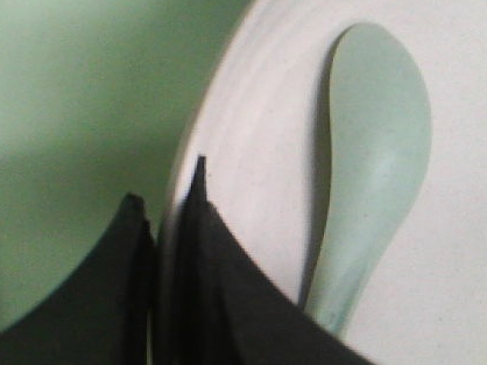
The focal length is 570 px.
1. Camera-to-green spoon seen at <380, 113> range?
a. 11 centimetres
b. 18 centimetres
b
